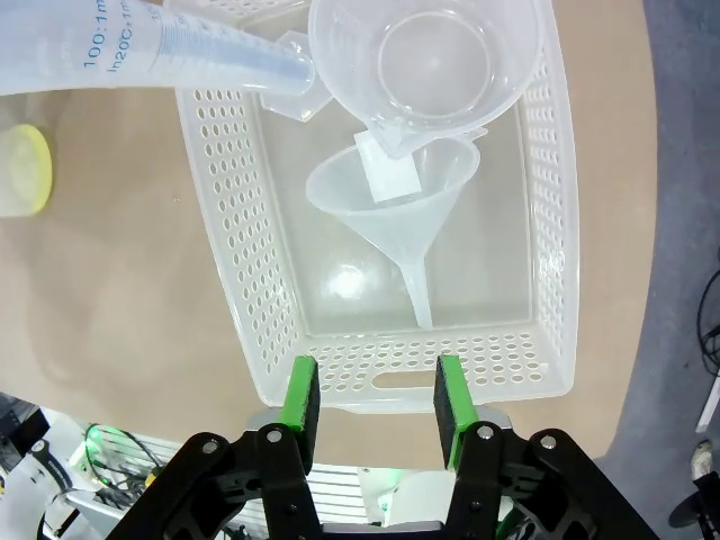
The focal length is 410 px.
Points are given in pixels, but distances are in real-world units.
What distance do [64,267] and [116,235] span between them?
110 millimetres

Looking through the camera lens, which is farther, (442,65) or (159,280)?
(159,280)

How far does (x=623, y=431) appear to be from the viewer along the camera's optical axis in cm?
135.7

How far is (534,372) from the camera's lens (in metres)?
0.245

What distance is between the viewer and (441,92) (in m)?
0.252

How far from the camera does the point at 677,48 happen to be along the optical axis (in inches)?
29.92

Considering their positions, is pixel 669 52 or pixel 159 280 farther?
pixel 669 52

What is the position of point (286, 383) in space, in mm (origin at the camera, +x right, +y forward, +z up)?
(-56, 292, -81)

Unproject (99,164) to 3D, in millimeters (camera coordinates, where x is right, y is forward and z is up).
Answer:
(-252, 324, 105)

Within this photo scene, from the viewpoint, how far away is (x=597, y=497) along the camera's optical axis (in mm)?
72

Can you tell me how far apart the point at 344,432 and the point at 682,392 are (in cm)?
162.5

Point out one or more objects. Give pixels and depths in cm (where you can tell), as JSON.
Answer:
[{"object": "beaker", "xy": [433, 57]}, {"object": "funnel", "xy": [339, 191], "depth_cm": 29.1}]

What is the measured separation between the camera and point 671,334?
1.177 m

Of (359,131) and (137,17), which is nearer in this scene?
(137,17)

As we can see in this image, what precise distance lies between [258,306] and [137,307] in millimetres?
185

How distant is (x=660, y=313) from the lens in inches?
45.57

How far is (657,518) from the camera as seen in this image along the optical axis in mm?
1512

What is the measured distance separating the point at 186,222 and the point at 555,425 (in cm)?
37.4
